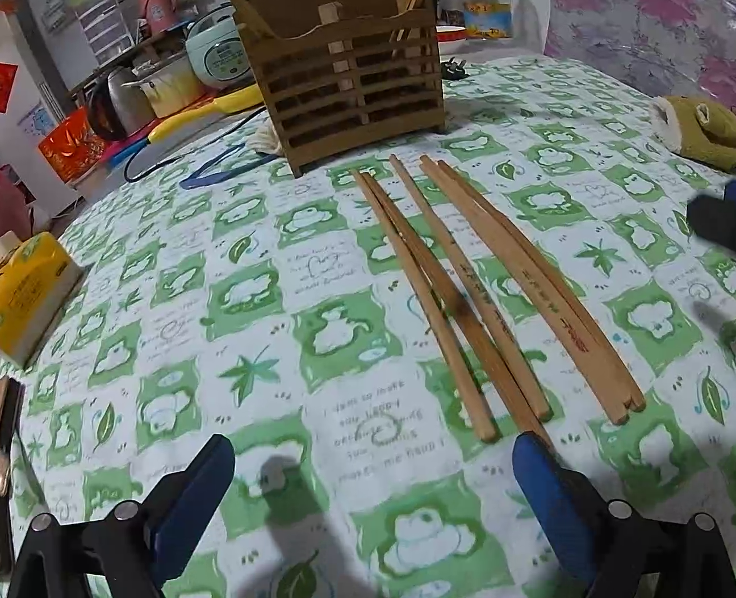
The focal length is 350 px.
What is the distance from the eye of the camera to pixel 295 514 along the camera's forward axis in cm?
10.4

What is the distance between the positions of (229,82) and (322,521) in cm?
89.1

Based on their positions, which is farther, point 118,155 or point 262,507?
point 118,155

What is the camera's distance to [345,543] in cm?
9.5

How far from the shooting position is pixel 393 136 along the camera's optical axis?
0.942ft

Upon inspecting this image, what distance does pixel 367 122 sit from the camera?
26.1cm

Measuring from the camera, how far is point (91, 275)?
257 mm

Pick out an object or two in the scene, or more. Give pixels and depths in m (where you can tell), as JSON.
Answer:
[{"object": "slatted wooden chopstick holder", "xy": [356, 84], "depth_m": 0.235}, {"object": "yellow tissue pack", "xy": [21, 300]}, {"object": "table", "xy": [175, 305], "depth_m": 0.193}, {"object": "chopsticks", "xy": [464, 305], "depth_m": 0.151}]

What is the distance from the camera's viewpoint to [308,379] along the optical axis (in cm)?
14.2

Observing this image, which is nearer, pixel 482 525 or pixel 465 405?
pixel 482 525

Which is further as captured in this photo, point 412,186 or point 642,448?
point 412,186

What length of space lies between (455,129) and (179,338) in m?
0.269

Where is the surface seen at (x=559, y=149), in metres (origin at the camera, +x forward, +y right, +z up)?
(0.235, 0.152, 0.126)

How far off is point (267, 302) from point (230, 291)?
30 mm

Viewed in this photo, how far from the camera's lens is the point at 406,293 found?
164mm

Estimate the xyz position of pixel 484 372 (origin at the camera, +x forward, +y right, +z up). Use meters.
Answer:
(0.129, 0.046, -0.028)

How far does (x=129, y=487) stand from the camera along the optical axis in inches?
4.63

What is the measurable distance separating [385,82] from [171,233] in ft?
0.686
